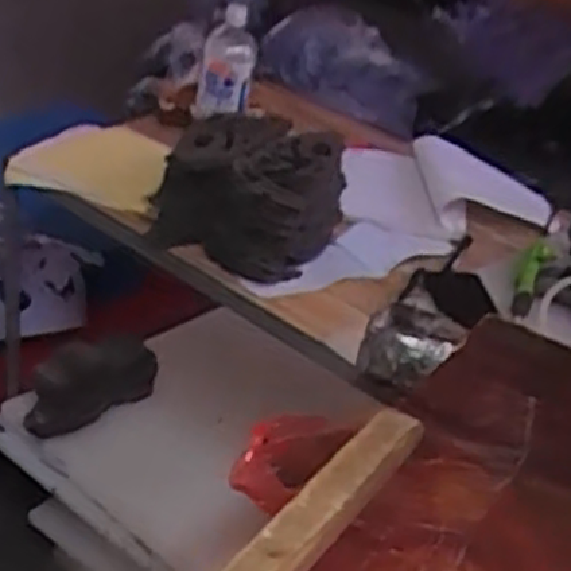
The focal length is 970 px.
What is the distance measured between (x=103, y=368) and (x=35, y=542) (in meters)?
0.343

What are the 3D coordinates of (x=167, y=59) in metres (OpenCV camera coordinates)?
(-0.302, -0.570, 2.518)

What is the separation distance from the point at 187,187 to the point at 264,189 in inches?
3.80

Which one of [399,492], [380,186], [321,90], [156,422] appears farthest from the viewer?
[321,90]

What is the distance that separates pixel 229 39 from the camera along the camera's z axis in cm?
134.5

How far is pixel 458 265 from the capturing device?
138.1 centimetres

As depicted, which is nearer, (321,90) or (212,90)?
(212,90)

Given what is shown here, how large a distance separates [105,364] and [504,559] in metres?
0.993

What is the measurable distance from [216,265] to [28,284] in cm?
62.5

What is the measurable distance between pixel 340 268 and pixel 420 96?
1405 mm

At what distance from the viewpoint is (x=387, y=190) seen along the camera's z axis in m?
1.465

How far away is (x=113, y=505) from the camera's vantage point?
4.805 feet

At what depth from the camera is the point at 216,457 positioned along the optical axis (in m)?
1.596

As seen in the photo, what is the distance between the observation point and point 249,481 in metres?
1.030

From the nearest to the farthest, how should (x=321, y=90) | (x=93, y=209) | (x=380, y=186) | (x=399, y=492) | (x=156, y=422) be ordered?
(x=399, y=492) < (x=93, y=209) < (x=380, y=186) < (x=156, y=422) < (x=321, y=90)

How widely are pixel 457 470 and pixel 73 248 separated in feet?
4.063

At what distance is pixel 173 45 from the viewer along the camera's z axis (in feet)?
8.139

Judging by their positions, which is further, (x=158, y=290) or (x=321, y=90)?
(x=321, y=90)

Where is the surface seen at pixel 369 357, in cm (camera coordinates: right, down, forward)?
(7.5, 6.5, 88.0)

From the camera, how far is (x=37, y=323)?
1666 millimetres

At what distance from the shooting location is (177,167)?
1.228 meters

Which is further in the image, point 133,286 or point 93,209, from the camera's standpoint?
point 133,286

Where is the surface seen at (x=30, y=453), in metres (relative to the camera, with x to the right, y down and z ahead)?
(-0.408, 0.267, 1.507)
